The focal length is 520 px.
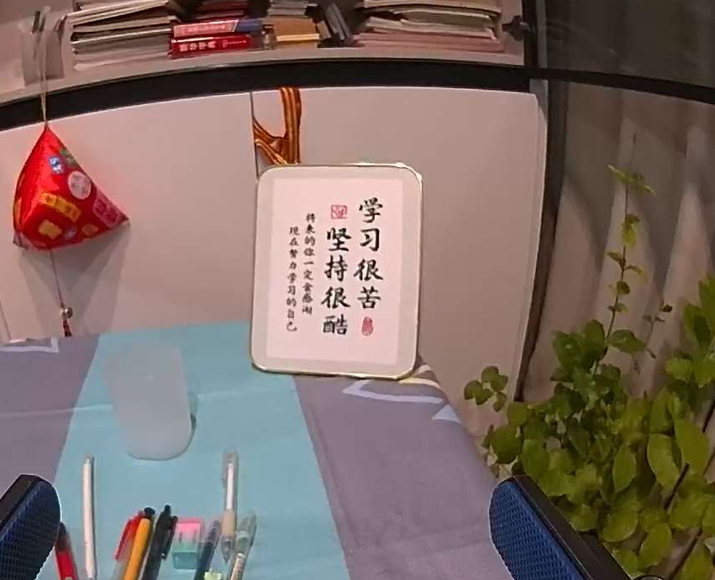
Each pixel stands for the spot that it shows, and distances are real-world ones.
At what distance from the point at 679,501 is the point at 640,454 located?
0.09 m

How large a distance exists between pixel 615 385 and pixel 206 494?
519mm

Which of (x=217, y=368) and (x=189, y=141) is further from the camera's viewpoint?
(x=189, y=141)

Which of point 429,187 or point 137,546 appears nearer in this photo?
point 137,546

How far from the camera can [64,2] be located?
0.71 metres

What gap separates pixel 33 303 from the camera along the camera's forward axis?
2.696ft

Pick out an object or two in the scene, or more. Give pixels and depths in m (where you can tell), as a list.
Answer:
- leafy green plant (643, 427): 0.633 m
- clear-barrelled pen (228, 494)

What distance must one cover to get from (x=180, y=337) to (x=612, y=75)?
0.73m

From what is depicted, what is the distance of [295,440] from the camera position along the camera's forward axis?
475mm

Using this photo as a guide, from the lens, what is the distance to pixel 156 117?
2.485 feet

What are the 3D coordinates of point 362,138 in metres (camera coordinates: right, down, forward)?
(0.013, -0.254, 0.844)

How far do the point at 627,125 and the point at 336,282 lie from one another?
1.918ft

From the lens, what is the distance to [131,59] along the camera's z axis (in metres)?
0.76

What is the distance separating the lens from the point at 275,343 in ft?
1.91

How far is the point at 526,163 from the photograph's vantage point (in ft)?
3.03

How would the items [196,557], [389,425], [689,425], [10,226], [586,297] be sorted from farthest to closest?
1. [586,297]
2. [10,226]
3. [689,425]
4. [389,425]
5. [196,557]

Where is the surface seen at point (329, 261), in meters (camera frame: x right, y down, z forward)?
(-0.031, -0.032, 0.580)

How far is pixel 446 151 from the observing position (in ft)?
2.89
